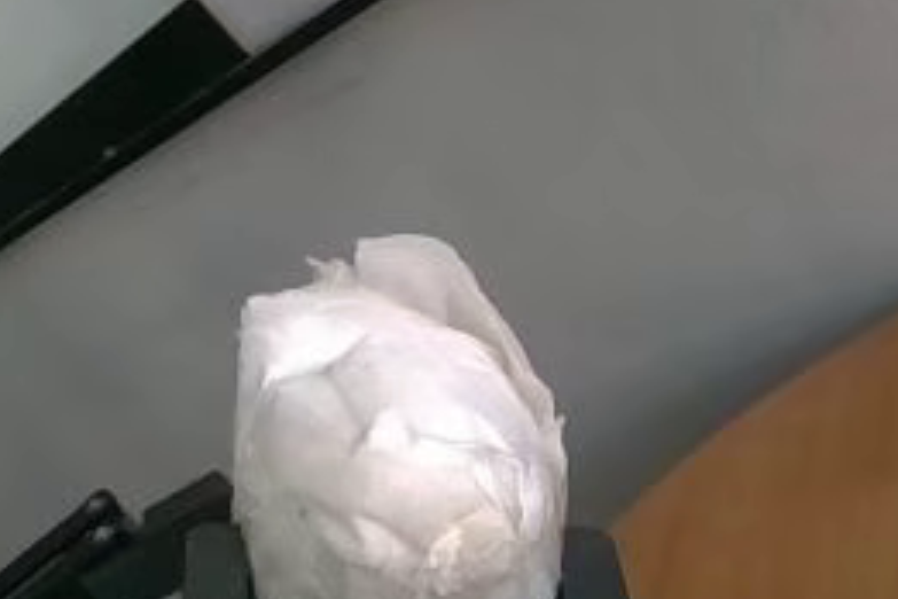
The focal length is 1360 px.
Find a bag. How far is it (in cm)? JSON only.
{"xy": [397, 524], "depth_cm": 13.6}
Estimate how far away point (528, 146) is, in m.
0.692
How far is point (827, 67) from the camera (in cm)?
56.4
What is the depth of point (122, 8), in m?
0.778
